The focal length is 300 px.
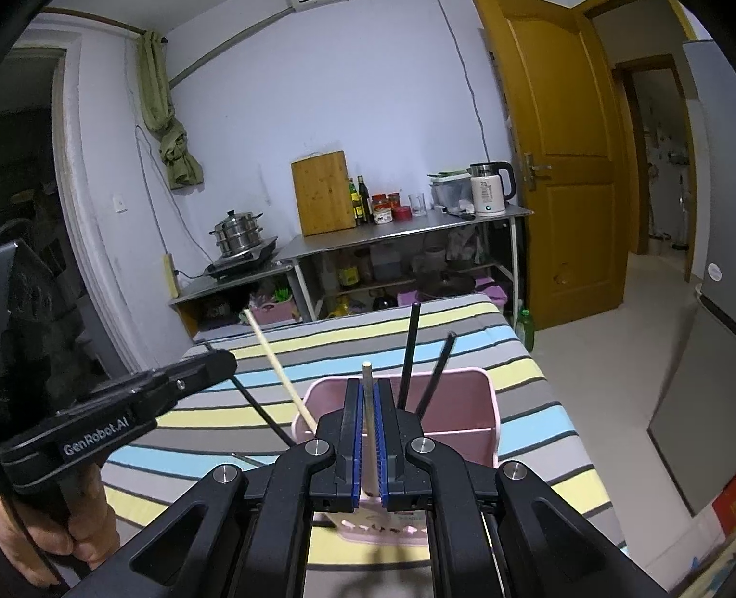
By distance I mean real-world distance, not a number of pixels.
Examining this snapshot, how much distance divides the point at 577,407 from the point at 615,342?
0.59m

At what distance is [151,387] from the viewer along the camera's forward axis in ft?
0.33

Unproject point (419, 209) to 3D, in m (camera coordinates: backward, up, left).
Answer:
(-1.460, 0.462, -0.263)

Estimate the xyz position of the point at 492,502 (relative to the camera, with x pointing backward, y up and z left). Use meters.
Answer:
(-0.057, -0.051, -0.032)

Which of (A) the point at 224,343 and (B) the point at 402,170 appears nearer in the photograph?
(A) the point at 224,343

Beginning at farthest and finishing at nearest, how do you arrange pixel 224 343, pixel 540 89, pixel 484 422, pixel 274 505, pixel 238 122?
pixel 238 122 → pixel 540 89 → pixel 224 343 → pixel 484 422 → pixel 274 505

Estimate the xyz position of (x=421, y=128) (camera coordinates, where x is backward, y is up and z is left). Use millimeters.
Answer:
(-1390, 918, -287)

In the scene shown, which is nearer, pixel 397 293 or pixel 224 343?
pixel 224 343

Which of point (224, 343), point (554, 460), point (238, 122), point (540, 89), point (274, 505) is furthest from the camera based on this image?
point (238, 122)

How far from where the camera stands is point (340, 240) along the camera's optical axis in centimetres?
130.6

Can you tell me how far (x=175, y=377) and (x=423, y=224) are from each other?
1.23m

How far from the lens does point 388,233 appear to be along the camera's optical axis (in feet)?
4.05

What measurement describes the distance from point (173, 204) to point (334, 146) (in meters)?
0.98

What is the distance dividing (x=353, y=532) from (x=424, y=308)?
1.526 feet

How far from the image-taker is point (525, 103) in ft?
3.31

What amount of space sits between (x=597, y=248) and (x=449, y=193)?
92.6 centimetres

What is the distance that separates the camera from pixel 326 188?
4.865 ft

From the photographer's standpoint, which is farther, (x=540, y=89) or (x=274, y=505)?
(x=540, y=89)

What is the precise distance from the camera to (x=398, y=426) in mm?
85

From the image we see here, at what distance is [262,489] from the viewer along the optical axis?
0.198ft

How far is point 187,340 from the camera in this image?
1.37 m

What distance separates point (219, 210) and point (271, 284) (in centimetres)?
68.1

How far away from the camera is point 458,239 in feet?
4.66
